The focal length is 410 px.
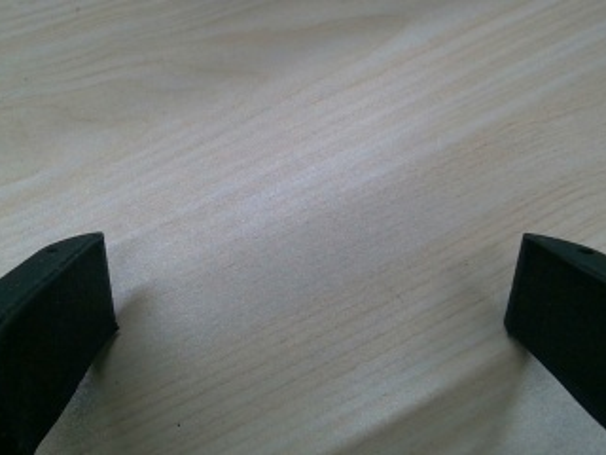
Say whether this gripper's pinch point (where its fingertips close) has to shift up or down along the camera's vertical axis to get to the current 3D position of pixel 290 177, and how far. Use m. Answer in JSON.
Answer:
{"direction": "up", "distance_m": 0.022}

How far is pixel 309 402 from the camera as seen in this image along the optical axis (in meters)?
0.095

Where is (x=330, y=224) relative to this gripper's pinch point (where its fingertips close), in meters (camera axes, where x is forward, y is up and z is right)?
(0.000, 0.008, 0.007)

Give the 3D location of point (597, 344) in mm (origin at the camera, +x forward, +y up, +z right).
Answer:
(70, -19, 47)

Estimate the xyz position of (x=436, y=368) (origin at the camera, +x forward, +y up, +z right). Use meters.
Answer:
(0.101, -0.034, 0.032)

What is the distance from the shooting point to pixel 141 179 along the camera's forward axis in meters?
0.116

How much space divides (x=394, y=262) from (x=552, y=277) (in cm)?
4.0

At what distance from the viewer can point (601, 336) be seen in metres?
0.069

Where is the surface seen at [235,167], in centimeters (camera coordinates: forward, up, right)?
(12.0, 1.8, -2.0)

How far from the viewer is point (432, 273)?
110 mm

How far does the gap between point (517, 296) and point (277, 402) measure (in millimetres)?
57

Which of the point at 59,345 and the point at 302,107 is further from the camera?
the point at 302,107

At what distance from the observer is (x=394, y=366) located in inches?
3.95

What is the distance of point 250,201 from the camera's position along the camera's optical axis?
0.379 ft

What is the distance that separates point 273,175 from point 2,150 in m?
0.083

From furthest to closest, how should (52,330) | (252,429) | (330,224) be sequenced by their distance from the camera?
(330,224) → (252,429) → (52,330)

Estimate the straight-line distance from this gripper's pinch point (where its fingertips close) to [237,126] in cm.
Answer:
4.6

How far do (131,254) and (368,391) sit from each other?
6.9cm

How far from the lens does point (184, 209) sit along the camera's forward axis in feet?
0.372

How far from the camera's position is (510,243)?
0.116 meters

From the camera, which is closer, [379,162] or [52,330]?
[52,330]

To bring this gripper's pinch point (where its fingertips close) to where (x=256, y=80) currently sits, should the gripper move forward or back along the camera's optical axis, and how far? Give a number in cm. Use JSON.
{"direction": "forward", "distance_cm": 2.1}

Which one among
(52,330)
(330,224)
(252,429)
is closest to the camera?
(52,330)

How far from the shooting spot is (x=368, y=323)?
4.09 inches

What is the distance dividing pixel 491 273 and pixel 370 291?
0.107ft

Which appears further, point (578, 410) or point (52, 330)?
point (578, 410)
